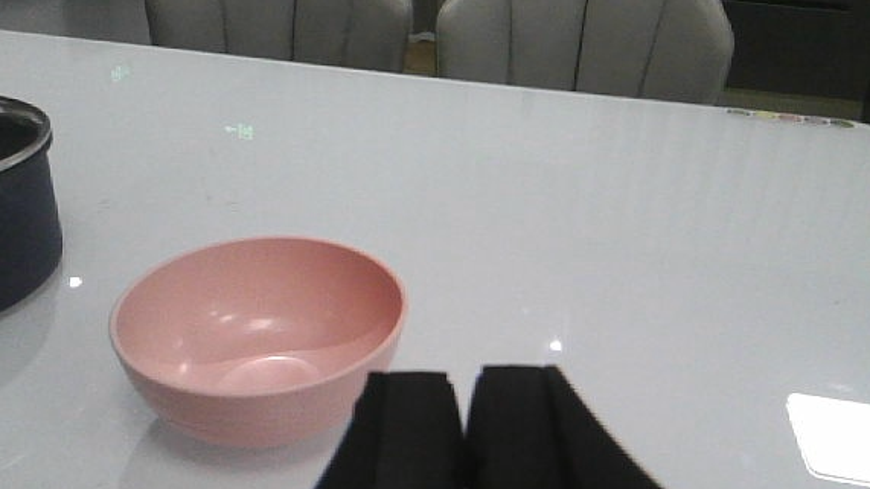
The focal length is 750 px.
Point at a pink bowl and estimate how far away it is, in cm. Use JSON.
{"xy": [249, 340], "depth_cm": 40.4}
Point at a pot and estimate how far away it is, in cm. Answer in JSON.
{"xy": [12, 230], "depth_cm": 41.4}
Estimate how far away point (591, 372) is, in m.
0.417
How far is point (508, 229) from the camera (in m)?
0.567
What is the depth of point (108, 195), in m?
0.574
